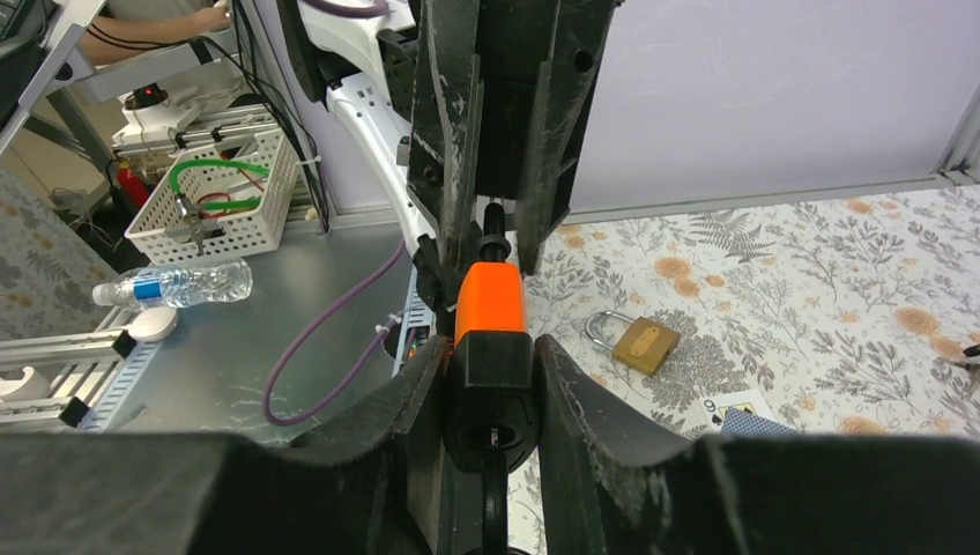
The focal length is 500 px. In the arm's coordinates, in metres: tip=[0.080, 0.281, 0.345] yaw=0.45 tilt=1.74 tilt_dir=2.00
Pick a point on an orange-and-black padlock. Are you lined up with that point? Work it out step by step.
Orange-and-black padlock: at (490, 303)
Spot straight below the gripper: (492, 344)
Offset right in the image: about 0.003 m
Offset up in the image: about -0.010 m, after correcting for the viewing angle (in raw pixels, the point is above the landing spot)
Image right, in the arm's axes = (cos(yaw), sin(yaw)) = (cos(0.45), sin(0.45)) = (0.900, 0.435)
Image up, in the arm's axes = (-sin(yaw), cos(yaw)) = (-0.435, 0.900)
Move = offset right * image right + offset up * image up = 0.003 * (0.900, 0.435) + (-0.010) * (-0.435, 0.900) = (0.007, -0.008) m
Target = tip + move = (0.080, 0.281) + (0.007, -0.008) = (0.087, 0.273) m
Length of the move = sqrt(0.007^2 + (-0.008)^2) = 0.011 m
Lined up (within 0.02 m)? 0.011 < 0.02, so yes
